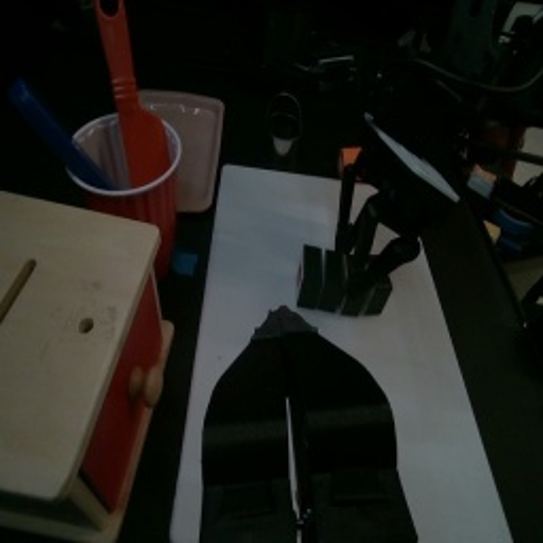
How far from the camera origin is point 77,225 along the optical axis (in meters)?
0.231

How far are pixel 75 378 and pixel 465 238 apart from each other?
0.458m

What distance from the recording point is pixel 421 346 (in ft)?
1.111

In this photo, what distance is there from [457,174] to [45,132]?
0.537 m

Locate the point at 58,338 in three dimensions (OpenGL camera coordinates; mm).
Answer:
(-123, -26, -187)

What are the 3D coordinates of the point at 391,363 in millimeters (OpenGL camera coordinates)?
(119, -64, -324)

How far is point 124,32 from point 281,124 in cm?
24.9

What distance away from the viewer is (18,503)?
7.58 inches

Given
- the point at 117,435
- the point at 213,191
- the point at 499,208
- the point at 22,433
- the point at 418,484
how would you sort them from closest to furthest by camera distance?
the point at 22,433
the point at 117,435
the point at 418,484
the point at 213,191
the point at 499,208

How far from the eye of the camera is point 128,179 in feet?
1.109

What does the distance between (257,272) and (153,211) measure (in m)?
0.125

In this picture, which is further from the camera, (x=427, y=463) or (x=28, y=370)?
(x=427, y=463)

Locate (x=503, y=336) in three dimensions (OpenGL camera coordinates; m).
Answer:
(0.258, -0.049, -0.360)

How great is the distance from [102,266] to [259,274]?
0.580ft

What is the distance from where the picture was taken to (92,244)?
225 mm

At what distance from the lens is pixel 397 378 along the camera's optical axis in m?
0.317

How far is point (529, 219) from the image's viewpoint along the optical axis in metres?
0.680

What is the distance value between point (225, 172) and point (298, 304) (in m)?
0.187

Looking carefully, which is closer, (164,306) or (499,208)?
(164,306)

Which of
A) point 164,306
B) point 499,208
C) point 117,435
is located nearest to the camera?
point 117,435

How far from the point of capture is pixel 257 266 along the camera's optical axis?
0.368 m

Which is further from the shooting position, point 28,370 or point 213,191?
point 213,191

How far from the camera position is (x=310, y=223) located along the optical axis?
0.414 meters
